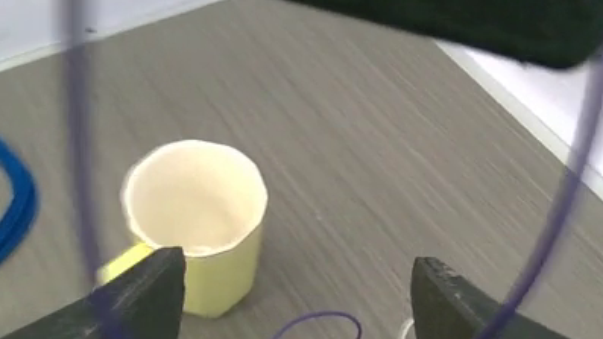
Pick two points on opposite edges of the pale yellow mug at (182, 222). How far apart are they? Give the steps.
Physical size ≈ 8.2 cm
Edge pixels: (123, 206), (260, 243)
Size in pixels = √((260 - 123)² + (243 - 206)²) = 142 px
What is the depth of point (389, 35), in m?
0.622
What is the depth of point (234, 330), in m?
0.421
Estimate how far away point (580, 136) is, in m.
0.543
